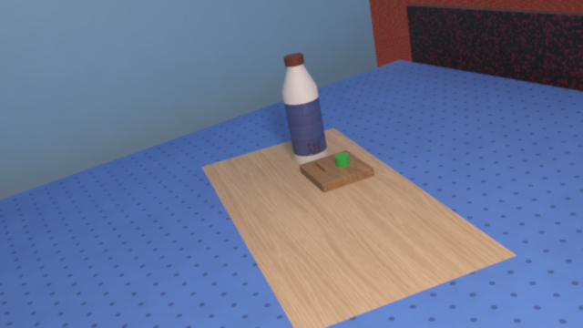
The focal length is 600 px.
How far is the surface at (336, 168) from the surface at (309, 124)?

around 9 cm

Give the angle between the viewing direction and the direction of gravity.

around 67 deg

